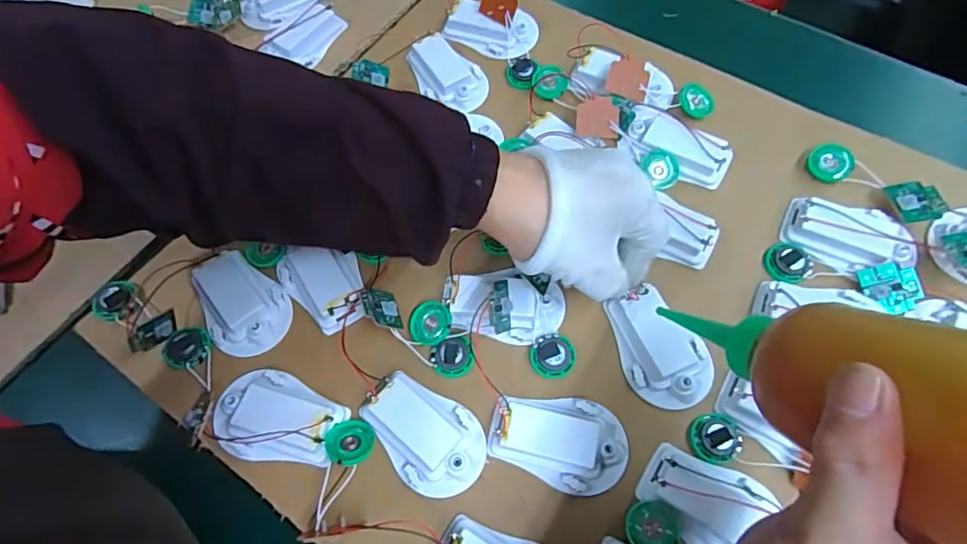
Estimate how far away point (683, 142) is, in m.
0.38
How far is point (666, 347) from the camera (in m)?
0.32
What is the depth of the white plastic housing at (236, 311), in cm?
35.4
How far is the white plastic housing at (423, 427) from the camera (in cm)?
31.4
